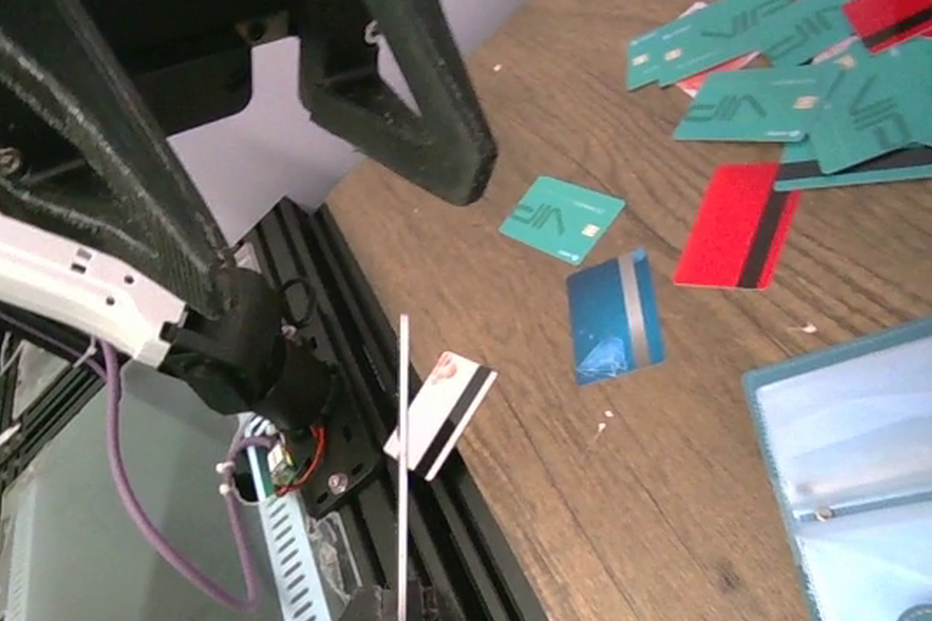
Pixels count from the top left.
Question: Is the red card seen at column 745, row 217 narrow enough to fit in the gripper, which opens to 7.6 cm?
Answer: yes

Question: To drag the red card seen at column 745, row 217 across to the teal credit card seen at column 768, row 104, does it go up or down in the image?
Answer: up

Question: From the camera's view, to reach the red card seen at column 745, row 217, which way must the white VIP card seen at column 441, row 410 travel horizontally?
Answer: right

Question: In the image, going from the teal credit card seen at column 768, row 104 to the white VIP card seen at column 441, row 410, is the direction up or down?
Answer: down

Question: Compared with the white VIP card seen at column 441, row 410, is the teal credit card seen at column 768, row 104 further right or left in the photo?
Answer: right

